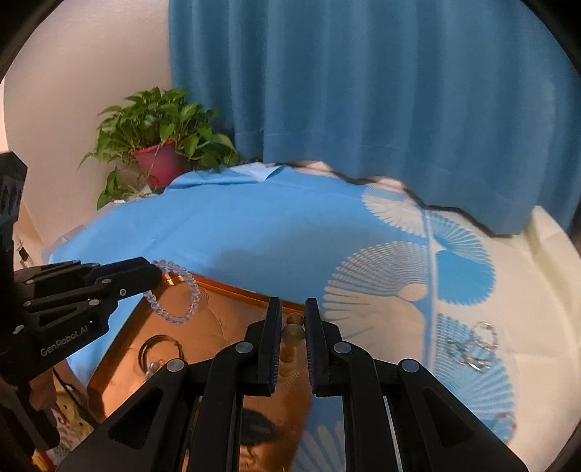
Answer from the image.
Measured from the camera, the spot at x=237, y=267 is 33 cm away.
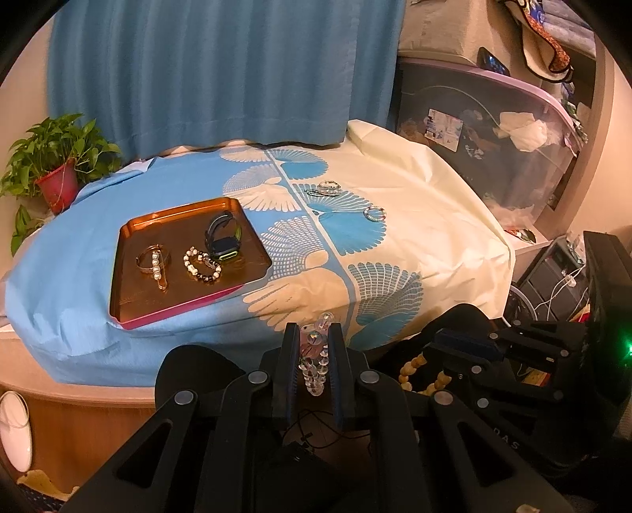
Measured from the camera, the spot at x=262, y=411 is 6 cm away.
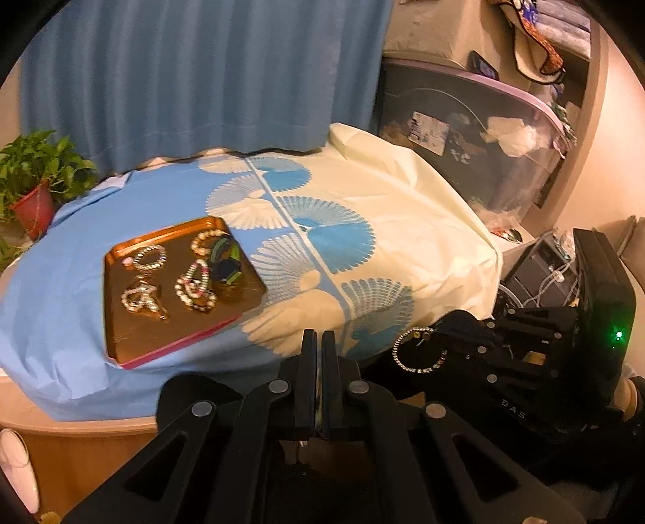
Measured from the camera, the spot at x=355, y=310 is 37 cm away.
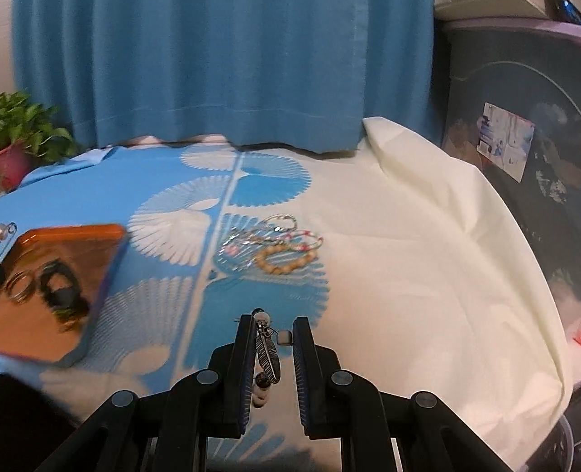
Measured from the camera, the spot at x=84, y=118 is 61 cm away.
